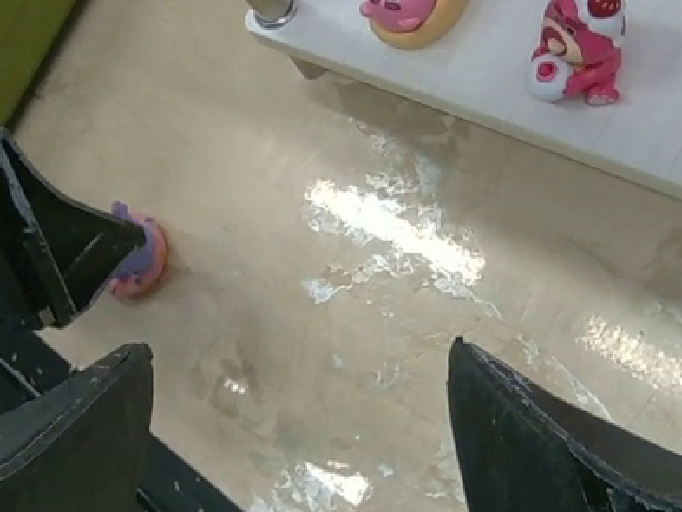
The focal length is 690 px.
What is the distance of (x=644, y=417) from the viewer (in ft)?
1.15

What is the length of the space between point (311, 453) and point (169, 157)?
0.25 m

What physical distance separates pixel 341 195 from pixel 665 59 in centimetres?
20.1

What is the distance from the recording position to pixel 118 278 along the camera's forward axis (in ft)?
1.54

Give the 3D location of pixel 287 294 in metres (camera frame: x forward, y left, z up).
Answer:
(0.444, 0.036, -0.025)

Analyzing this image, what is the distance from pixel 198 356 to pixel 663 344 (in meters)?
0.28

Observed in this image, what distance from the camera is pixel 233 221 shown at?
1.560 feet

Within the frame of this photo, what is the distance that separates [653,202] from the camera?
1.241ft

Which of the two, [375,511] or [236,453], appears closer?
[375,511]

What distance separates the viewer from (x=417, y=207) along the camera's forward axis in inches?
16.83

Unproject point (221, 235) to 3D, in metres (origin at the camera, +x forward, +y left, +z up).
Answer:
(0.475, 0.084, 0.014)

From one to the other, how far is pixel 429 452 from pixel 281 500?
0.314 ft

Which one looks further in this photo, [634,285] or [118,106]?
[118,106]

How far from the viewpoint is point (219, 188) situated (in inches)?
19.17

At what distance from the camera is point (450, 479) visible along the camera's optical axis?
376mm

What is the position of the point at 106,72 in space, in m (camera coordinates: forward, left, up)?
(0.562, 0.196, 0.153)

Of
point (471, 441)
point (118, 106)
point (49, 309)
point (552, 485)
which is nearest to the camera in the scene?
point (552, 485)

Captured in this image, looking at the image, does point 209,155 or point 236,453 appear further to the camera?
point 209,155

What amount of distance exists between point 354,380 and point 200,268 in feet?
0.46

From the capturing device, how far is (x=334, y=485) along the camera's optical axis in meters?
0.40

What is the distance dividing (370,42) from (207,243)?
17.9 cm

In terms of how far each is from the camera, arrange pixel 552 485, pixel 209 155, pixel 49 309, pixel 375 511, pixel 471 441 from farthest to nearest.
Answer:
pixel 209 155 → pixel 375 511 → pixel 49 309 → pixel 471 441 → pixel 552 485

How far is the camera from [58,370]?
1.623ft
